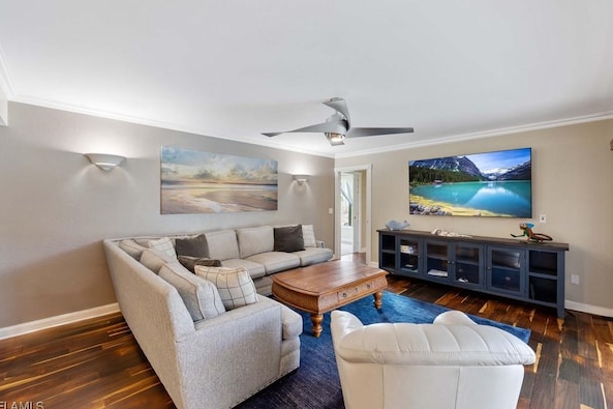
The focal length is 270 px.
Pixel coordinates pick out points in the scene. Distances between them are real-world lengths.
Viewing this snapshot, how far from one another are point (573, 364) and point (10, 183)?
211 inches

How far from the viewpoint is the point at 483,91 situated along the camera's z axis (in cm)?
253

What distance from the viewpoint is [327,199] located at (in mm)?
5902

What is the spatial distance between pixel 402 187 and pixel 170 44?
13.9ft

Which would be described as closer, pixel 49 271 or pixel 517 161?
pixel 49 271

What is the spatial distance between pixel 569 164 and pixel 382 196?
103 inches

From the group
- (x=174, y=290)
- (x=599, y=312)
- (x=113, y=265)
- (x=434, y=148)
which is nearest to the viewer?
(x=174, y=290)

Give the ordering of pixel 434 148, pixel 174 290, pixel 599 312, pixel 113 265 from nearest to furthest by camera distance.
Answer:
pixel 174 290 → pixel 113 265 → pixel 599 312 → pixel 434 148

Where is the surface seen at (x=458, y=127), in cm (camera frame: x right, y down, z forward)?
(215, -108, 377)

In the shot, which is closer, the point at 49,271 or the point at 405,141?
the point at 49,271

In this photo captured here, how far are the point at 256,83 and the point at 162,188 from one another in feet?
6.97

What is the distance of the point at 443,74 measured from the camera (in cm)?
218

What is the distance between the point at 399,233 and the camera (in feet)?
14.6

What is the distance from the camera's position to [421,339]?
102 cm

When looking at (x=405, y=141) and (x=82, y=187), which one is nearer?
(x=82, y=187)

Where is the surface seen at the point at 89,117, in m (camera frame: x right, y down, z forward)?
(-2.51, -1.00, 3.03)

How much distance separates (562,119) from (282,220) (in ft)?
13.9

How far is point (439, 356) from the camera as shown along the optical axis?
0.98m

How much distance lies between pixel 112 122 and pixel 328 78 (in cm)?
270

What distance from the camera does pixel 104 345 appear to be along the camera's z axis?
8.28ft

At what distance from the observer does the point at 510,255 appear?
3.52 meters

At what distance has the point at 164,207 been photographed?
11.8 feet

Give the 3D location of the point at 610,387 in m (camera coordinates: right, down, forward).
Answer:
(2.20, 1.32, 1.99)
